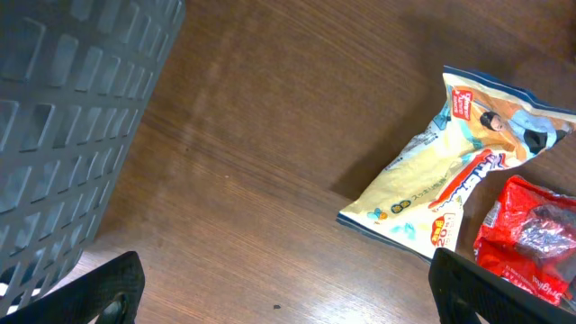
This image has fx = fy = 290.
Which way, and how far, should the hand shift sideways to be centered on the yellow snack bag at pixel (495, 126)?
right 6.7 inches
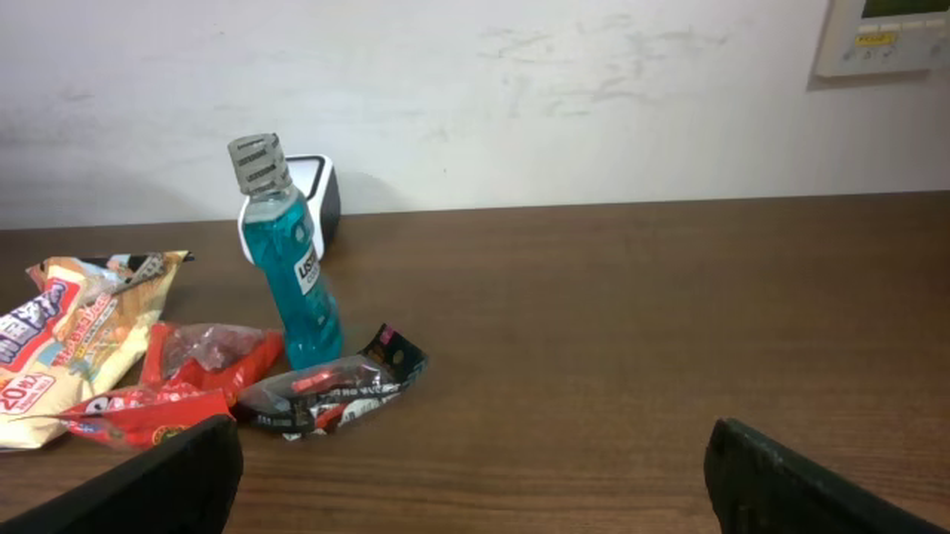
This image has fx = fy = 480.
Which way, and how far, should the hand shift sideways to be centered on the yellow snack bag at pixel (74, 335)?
left 12.1 inches
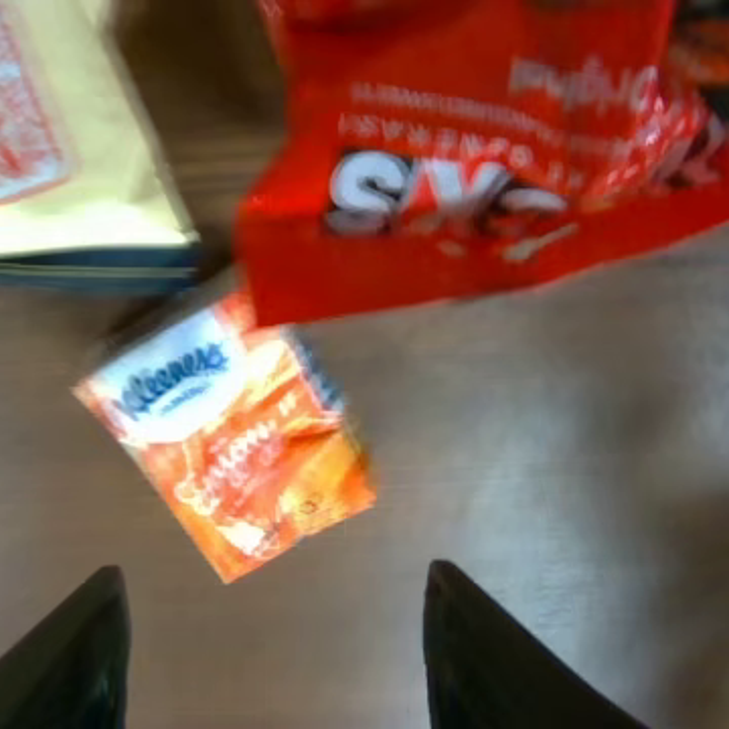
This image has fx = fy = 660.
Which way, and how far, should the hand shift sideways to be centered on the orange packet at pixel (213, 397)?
left 0.6 inches
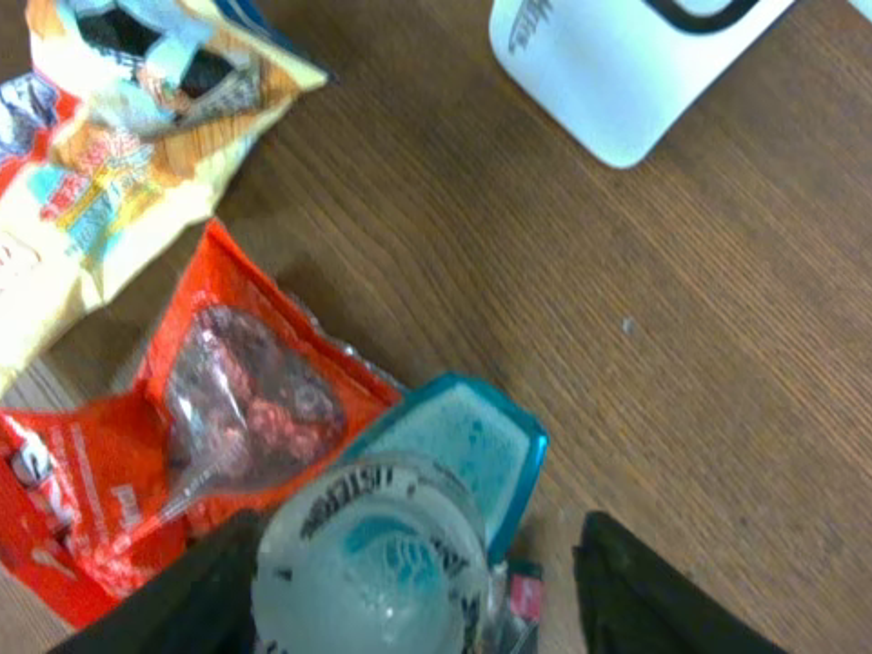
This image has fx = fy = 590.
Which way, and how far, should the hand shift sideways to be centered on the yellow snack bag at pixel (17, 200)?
left 6.2 inches
